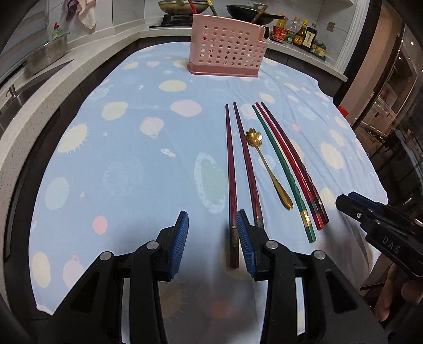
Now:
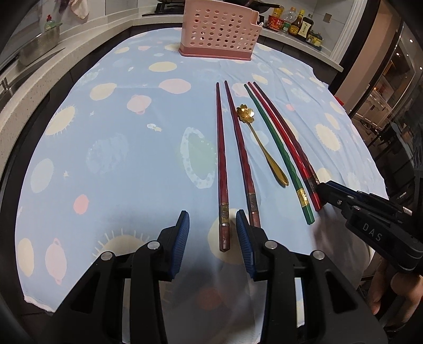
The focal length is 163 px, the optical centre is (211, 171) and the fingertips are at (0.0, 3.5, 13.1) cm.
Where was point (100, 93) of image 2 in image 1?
[112, 113]
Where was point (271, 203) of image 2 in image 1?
[276, 224]
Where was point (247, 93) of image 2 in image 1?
[255, 115]
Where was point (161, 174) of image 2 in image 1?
[176, 199]
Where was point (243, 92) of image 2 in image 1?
[251, 114]
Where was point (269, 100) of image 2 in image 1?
[276, 121]
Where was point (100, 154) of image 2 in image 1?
[116, 177]
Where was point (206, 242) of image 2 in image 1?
[218, 262]
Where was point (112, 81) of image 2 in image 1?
[123, 100]
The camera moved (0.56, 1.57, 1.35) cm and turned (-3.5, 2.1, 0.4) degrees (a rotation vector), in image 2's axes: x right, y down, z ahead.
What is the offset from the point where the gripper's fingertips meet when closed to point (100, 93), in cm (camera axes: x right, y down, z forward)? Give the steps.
In image 1: (112, 113)
Lens distortion: too large to triangulate
Estimated depth ≈ 19.1 cm
Right of the camera ≈ -17.6 cm
Down from the camera ≈ -12.3 cm
Offset = (right, down, depth) − fingertips = (-17.6, -12.3, 19.1) − (0.0, 3.5, 13.1) = (-17.6, -15.8, 6.0) cm
Between the fingers? no
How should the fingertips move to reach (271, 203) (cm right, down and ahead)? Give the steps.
In image 1: (276, 224)
Lens distortion: too large to triangulate
Estimated depth ≈ 14.7 cm
Right of the camera ≈ 5.7 cm
Down from the camera ≈ 3.0 cm
Offset = (right, down, depth) − fingertips = (5.7, 3.0, 14.7) − (0.0, 3.5, 13.1) = (5.7, -0.5, 1.6) cm
Between the fingers? no
